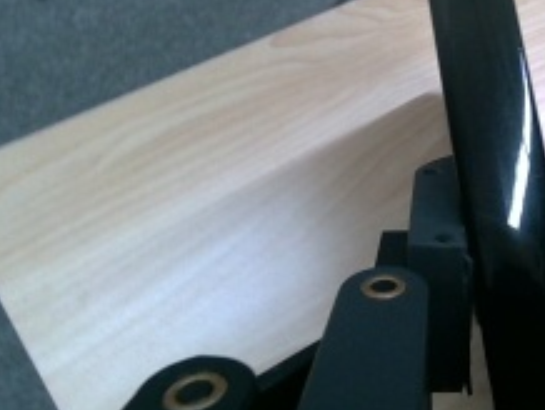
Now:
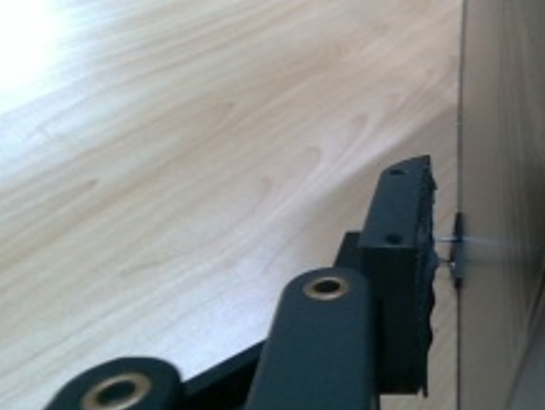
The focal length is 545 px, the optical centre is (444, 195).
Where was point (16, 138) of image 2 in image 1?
hidden
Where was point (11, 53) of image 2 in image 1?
hidden
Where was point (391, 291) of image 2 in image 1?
on the gripper
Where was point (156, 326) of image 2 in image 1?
out of view
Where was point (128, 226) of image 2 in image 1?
hidden
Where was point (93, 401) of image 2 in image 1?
on the gripper
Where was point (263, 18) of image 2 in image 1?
out of view
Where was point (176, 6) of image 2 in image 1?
out of view
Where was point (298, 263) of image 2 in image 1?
out of view
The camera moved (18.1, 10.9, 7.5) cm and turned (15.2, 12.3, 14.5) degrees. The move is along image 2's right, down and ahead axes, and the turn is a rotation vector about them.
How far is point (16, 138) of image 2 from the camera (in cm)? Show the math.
Match in image 1: hidden, so can't triangulate
Depth ≈ 30.3 cm
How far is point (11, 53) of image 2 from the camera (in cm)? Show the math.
Match in image 1: hidden, so can't triangulate
Depth ≈ 33.3 cm
